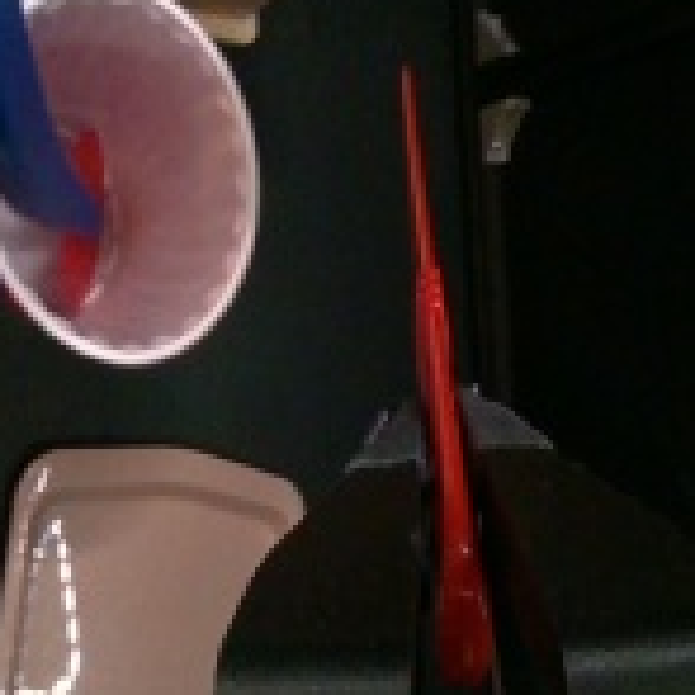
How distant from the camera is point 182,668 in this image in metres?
0.363

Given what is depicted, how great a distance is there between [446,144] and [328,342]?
0.426 ft

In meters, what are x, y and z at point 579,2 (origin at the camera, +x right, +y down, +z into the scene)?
(0.130, -0.145, 0.404)

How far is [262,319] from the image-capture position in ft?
1.302

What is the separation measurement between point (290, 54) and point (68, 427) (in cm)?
18.6

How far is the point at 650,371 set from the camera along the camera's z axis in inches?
15.29

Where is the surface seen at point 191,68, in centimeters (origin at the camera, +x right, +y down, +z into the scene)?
(-5.2, -7.1, 25.6)

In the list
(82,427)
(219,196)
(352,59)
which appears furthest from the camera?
(352,59)

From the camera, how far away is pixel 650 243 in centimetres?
38.2

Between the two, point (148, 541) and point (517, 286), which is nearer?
point (148, 541)

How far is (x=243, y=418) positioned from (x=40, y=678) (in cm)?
12.7

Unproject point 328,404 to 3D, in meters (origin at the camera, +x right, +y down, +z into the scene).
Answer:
(-0.010, 0.024, 0.418)

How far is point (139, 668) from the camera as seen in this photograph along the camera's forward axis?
0.352 metres

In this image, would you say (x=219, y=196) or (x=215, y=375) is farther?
(x=215, y=375)

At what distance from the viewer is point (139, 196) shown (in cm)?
30.3

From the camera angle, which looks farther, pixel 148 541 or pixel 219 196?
pixel 148 541

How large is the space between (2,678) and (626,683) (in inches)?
12.42

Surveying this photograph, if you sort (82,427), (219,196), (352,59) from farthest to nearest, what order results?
(352,59) > (82,427) > (219,196)

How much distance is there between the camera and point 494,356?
1.492 feet

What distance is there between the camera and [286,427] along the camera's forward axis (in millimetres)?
402

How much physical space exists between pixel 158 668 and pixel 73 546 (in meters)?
0.061

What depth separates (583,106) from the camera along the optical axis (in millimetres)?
409

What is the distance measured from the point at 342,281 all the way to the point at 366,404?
5.5cm
